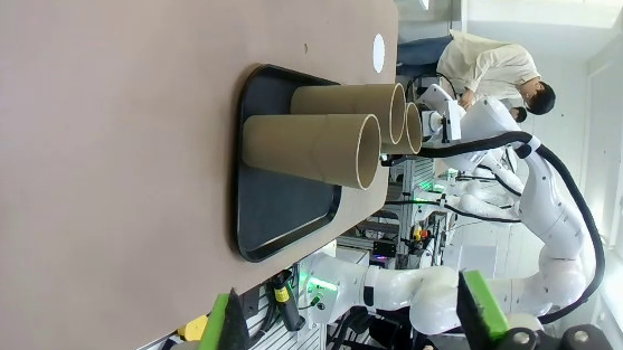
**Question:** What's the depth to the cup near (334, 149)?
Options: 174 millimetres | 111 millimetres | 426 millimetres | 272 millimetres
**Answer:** 426 millimetres

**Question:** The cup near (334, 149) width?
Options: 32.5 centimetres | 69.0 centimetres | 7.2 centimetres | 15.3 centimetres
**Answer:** 7.2 centimetres

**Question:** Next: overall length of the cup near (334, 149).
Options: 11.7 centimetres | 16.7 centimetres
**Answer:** 16.7 centimetres

